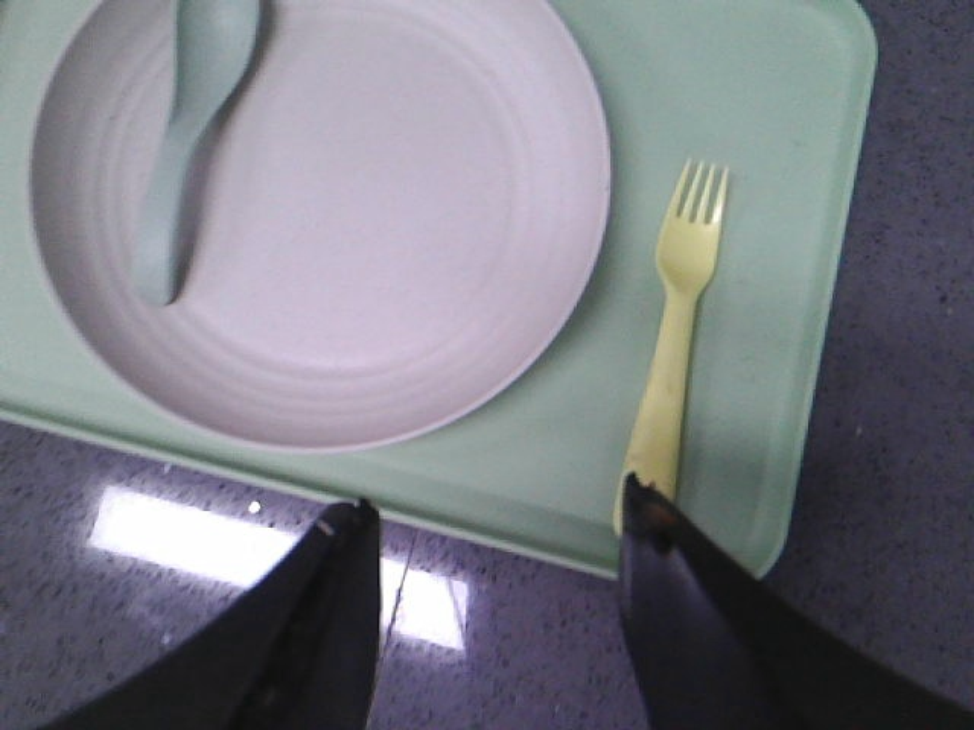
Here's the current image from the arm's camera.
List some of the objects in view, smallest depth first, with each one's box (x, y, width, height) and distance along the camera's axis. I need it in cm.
- yellow fork: [613, 161, 116, 373], 31.1 cm
- pink plate: [32, 0, 578, 450], 31.8 cm
- green tray: [0, 0, 877, 575], 32.5 cm
- gray spoon: [131, 0, 129, 306], 32.6 cm

